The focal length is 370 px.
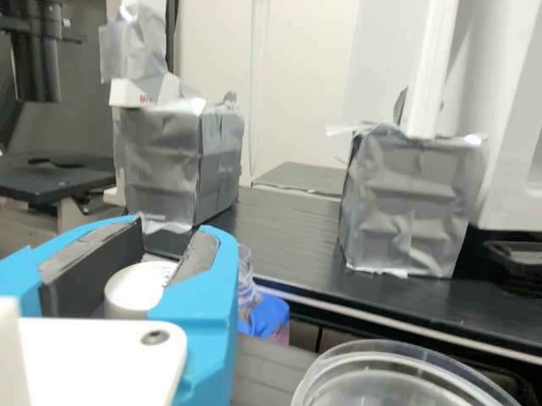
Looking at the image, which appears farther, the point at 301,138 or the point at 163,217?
the point at 301,138

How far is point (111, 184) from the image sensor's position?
433 mm

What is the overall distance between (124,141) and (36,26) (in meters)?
0.150

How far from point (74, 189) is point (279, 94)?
0.787 meters

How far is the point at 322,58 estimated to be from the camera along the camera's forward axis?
1029 millimetres

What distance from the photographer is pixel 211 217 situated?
1.317 ft

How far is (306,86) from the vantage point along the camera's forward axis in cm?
105.8

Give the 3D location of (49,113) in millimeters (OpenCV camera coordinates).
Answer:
(-664, -264, 1103)

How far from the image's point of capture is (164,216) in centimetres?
37.2

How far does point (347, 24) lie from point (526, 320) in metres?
0.922

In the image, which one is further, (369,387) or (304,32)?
(304,32)

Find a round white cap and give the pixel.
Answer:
(138,286)

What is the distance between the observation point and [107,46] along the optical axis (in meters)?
0.340

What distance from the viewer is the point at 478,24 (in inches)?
12.53

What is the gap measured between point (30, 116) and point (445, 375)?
4.246ft

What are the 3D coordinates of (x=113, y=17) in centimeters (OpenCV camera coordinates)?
(-14.7, -17.0, 34.1)

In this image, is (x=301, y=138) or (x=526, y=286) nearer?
(x=526, y=286)

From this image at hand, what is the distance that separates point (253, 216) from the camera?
419 mm
